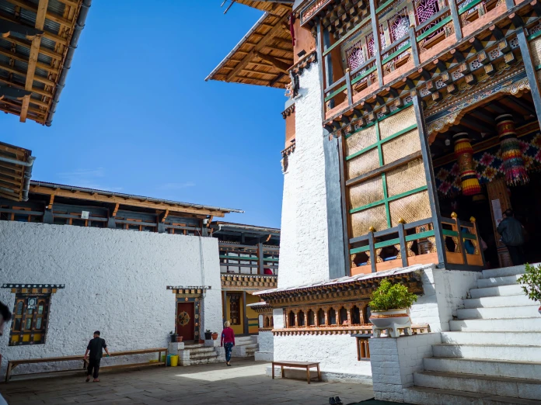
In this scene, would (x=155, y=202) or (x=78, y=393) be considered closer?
(x=78, y=393)

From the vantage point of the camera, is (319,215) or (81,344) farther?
(81,344)

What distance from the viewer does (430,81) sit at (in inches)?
292

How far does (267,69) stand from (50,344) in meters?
12.2

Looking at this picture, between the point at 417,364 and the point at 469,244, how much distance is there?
9.60 feet

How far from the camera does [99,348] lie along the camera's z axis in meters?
10.5

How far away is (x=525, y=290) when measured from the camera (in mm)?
4117

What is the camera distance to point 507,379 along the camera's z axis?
4.28 m

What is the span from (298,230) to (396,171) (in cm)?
353

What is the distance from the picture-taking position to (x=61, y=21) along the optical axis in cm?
556

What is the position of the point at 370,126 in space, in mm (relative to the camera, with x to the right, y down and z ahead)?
(2239, -1714, 8655)

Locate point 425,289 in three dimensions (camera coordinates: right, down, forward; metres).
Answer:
(2.51, 1.40, 6.26)

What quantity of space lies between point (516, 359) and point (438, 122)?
4496 millimetres

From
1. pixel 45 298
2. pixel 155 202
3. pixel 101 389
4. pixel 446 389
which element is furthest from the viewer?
pixel 155 202

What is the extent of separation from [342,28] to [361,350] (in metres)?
7.83

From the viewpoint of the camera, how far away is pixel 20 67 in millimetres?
6350

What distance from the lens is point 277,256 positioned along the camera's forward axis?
20904 millimetres

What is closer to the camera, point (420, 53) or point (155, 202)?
point (420, 53)

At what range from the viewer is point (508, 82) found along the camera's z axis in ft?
21.3

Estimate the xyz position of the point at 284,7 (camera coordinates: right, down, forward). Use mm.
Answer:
(459, -6186, 12254)

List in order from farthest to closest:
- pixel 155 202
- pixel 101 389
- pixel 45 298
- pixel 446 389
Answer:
pixel 155 202 → pixel 45 298 → pixel 101 389 → pixel 446 389

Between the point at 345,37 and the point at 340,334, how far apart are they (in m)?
7.10

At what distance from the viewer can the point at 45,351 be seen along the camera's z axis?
41.5ft
